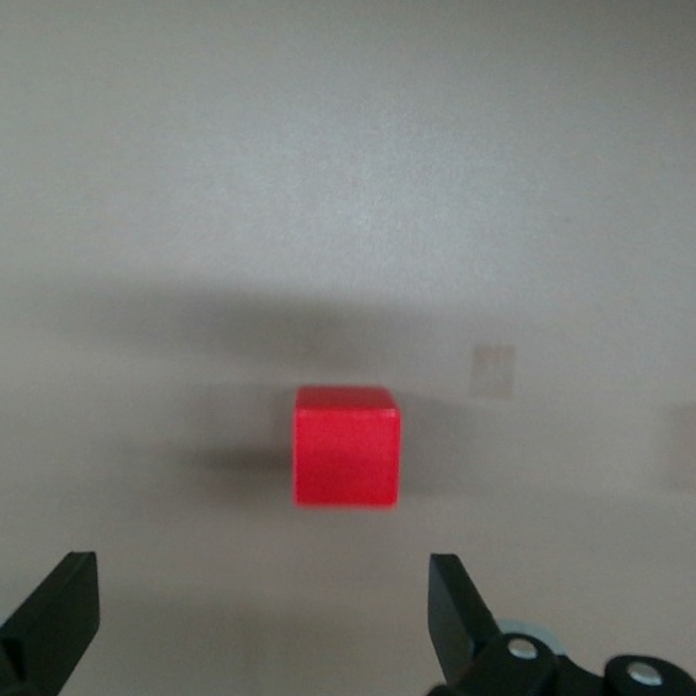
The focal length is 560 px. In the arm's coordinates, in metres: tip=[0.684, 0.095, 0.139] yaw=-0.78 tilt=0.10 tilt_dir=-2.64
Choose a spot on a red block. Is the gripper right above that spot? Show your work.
Red block: at (345, 427)
Where the gripper would land: (289, 417)
Gap right in the image ≈ 0.028 m
Gap up in the image ≈ 0.010 m
Image right, in the arm's axes = (cos(yaw), sin(yaw)) = (cos(-0.78), sin(-0.78)) = (0.711, -0.703)
Image up, in the arm's axes = (-sin(yaw), cos(yaw)) = (0.703, 0.711)
Move = gap right · image right + gap up · image up = 0.028 · (0.711, -0.703) + 0.010 · (0.703, 0.711) = (0.027, -0.013) m
Goal = tip + move = (0.684, 0.095) + (0.027, -0.013) = (0.711, 0.082) m
Length of the move = √(0.027² + (-0.013)²) = 0.030 m
Lined up (within 0.02 m)? 0.030 ≥ 0.02, so no
